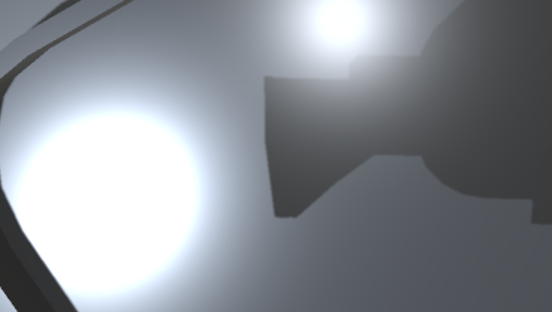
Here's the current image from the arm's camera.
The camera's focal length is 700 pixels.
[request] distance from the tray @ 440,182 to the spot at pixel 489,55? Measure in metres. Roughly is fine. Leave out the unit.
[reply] 0.04
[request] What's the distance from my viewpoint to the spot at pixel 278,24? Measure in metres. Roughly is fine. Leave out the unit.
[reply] 0.19
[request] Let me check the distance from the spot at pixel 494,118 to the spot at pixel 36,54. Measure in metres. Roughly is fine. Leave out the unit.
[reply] 0.12
